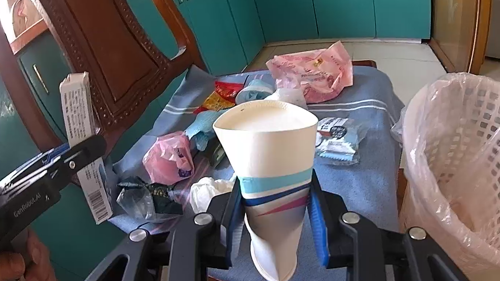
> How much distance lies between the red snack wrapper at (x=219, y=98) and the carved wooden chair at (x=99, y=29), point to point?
Approximately 268 millimetres.
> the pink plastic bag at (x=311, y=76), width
Approximately 84 millimetres.
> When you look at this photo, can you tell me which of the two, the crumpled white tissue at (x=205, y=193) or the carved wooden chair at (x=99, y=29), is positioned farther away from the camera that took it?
The carved wooden chair.
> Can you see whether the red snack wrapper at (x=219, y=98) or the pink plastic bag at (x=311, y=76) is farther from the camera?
The red snack wrapper.
